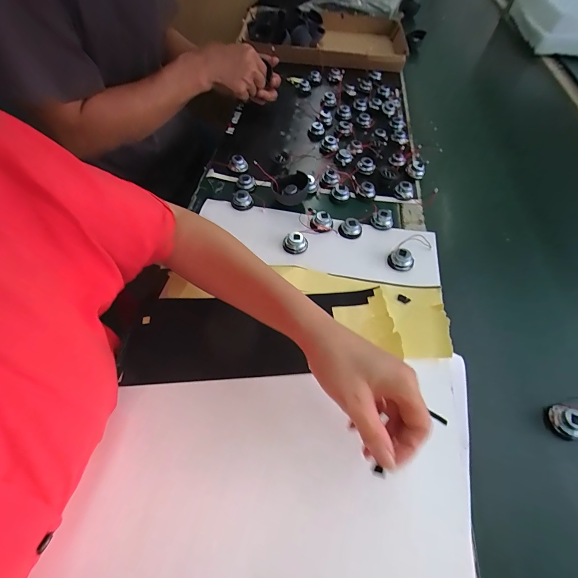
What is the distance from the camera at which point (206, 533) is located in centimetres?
32.5

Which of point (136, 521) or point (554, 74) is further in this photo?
point (554, 74)

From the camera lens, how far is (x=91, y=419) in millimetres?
251

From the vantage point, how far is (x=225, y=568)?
31.1cm

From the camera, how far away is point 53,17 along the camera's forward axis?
43.4 cm

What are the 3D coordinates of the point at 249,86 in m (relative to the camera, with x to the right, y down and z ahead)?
(-0.075, -0.387, 0.604)

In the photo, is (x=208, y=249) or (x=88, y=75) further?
(x=88, y=75)

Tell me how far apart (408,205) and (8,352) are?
545 millimetres

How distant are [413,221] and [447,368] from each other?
0.260m

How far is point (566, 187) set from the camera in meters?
0.692

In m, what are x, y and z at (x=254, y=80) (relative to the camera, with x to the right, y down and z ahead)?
(-0.066, -0.399, 0.606)

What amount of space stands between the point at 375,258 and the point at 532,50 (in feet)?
3.951

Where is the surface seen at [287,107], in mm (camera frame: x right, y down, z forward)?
(-2, -403, 702)

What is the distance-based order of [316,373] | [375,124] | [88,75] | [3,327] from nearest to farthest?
[3,327], [316,373], [88,75], [375,124]

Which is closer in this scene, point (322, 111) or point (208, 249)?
point (208, 249)

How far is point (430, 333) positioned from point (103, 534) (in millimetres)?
406

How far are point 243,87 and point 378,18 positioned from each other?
87.2 cm

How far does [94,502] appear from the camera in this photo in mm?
311

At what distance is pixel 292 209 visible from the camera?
1.702ft

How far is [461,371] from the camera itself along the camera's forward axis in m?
0.370

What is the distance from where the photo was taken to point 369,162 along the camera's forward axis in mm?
580

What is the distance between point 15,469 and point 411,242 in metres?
0.483

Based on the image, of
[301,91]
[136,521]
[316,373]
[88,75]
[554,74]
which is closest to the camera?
[316,373]
